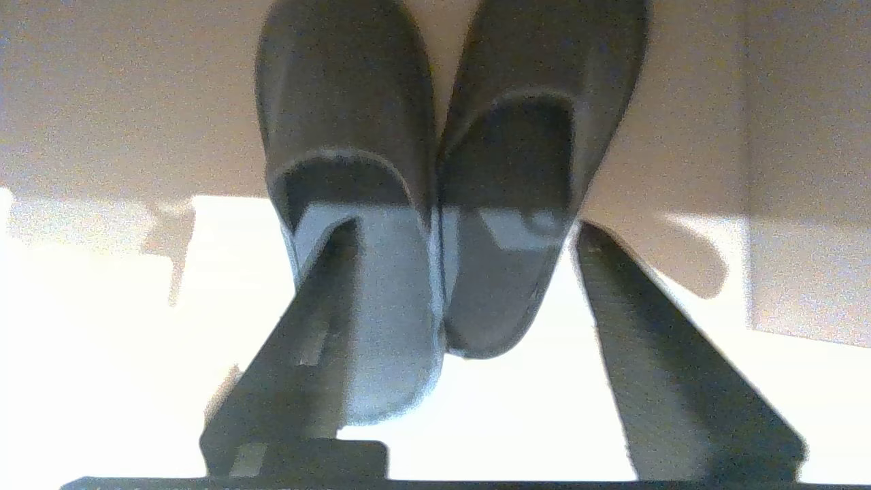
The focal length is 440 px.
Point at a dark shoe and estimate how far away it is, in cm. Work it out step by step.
Pixel: (554, 50)
Endpoints: (442, 145), (587, 188)
Span in pixels = √((587 − 442)² + (188 − 145)²) = 151 px
Real span ≈ 9.5 cm
Distance = focal length × real span / span in pixels = 440 × 9.5 / 151 = 27.7 cm
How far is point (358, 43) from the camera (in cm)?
26.0
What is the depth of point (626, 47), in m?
0.277
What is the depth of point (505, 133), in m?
0.273
